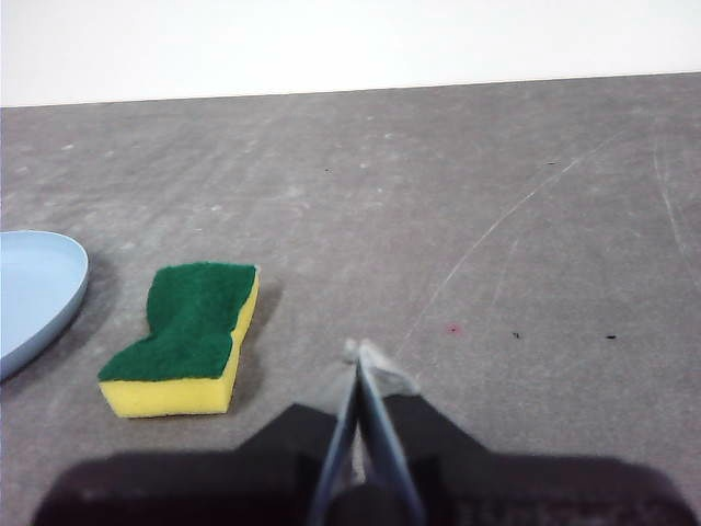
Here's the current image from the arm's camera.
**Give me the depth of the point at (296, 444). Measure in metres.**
0.081

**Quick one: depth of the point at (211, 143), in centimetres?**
62.5

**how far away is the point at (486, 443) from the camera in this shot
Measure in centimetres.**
24.2

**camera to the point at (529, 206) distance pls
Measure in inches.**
16.7

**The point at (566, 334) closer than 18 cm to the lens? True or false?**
false

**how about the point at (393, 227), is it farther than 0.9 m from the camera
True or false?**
false

